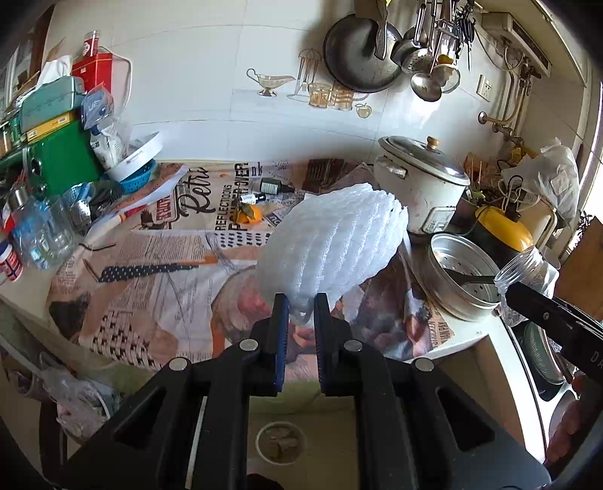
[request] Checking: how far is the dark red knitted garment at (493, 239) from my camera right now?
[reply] I can't spot any dark red knitted garment.
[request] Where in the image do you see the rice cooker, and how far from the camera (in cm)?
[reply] (421, 185), 41.7 cm
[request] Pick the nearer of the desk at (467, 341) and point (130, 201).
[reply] Comparing how far the desk at (467, 341) and point (130, 201) are from the camera, the nearer is the desk at (467, 341).
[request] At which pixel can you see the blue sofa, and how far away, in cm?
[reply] I can't tell, because I don't see any blue sofa.
